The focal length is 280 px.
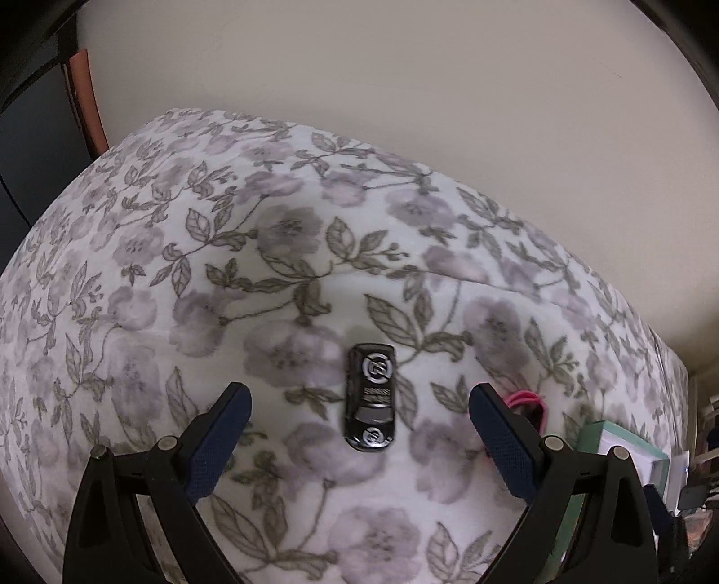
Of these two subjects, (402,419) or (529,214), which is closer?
(402,419)

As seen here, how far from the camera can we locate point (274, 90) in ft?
1.079

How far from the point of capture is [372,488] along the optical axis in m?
0.156

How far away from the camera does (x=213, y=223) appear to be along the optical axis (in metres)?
0.240

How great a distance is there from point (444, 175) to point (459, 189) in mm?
30

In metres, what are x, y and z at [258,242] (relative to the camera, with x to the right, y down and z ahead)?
(-0.091, -0.060, 0.235)

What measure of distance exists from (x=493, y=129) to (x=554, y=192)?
0.112 meters

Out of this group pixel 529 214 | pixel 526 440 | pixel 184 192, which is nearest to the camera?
pixel 526 440

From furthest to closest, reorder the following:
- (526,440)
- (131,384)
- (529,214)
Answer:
(529,214) > (131,384) > (526,440)

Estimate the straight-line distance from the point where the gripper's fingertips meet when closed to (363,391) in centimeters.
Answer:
3.5

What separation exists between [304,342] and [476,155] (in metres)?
0.305

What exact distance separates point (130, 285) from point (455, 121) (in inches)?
15.96

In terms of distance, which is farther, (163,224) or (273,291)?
(163,224)

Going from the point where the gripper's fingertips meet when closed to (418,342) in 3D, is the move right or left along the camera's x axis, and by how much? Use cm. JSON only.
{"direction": "right", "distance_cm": 4.7}

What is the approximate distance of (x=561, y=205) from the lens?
0.271m

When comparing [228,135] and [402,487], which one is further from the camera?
[228,135]

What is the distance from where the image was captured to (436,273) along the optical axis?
24.1cm

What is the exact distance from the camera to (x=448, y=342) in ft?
0.694

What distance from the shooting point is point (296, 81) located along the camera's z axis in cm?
30.5

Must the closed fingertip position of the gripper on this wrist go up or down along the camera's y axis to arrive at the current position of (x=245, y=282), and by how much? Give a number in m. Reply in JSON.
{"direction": "up", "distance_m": 0.056}

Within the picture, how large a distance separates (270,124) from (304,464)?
442 mm

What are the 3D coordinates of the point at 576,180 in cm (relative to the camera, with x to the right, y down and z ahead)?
(27.2, -16.1, 23.6)

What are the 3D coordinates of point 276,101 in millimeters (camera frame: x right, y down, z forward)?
(-135, -340, 344)

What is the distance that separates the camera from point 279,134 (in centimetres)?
32.8

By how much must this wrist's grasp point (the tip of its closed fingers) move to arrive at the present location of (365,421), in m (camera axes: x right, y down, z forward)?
(0.005, 0.034, 0.030)

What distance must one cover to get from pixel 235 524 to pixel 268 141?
1.389 ft

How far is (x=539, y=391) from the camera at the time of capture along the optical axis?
0.198 m
